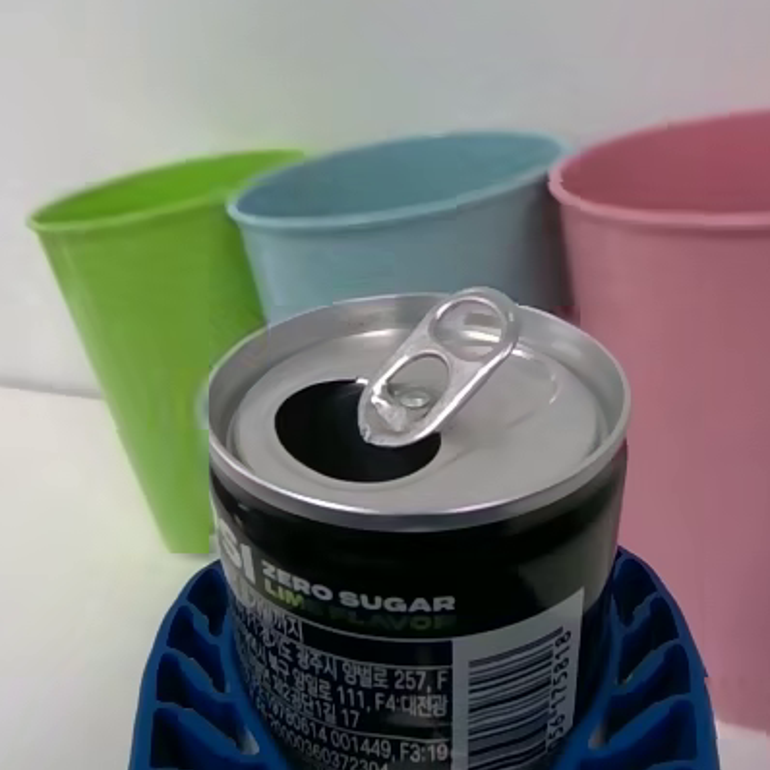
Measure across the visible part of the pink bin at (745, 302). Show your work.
Actual span ≈ 25.7 cm
Edges: (720, 118), (720, 714)
Apparent span = 714 - 118 = 596 px
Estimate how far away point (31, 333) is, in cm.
72.5
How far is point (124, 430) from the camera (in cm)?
44.8
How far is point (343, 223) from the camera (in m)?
0.295
